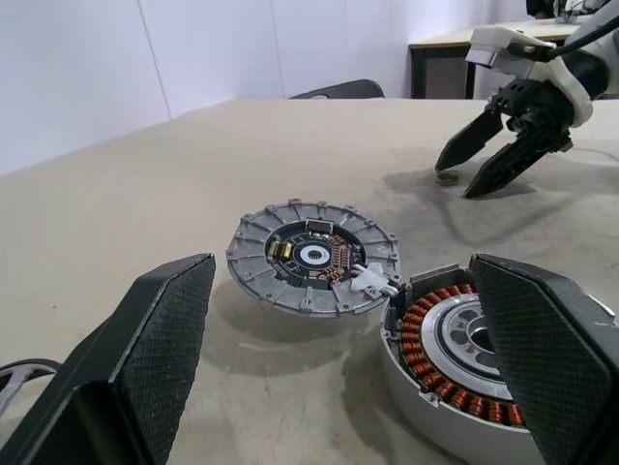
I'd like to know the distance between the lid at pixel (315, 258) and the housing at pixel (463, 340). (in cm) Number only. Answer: 7.8
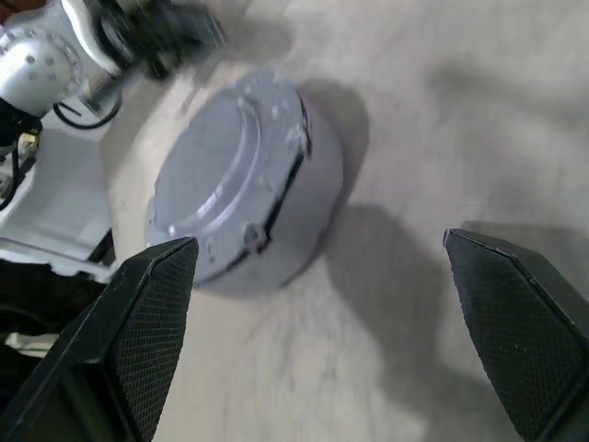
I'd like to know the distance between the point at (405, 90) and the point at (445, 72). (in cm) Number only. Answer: 1.6
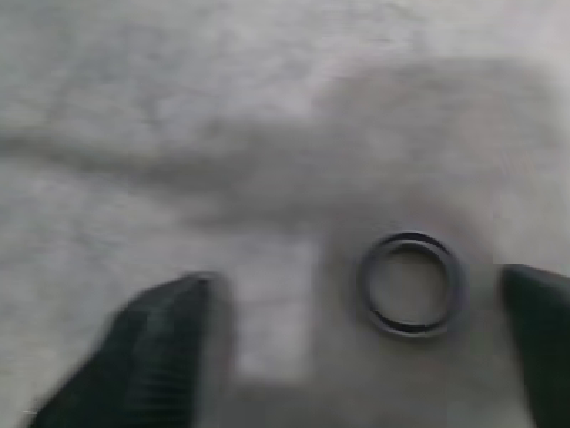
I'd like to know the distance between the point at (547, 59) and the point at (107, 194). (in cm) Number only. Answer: 10.7
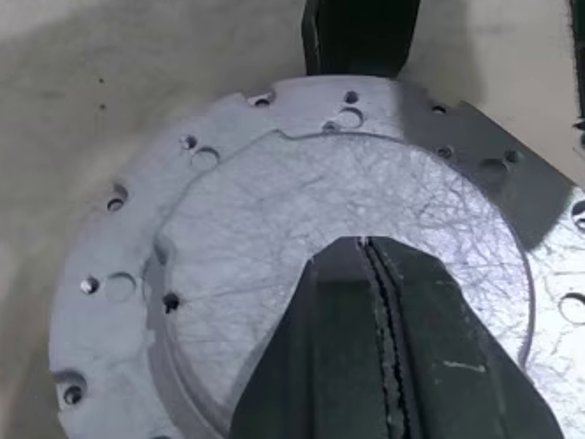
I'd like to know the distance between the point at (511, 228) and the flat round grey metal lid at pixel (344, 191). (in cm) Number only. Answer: 2.8
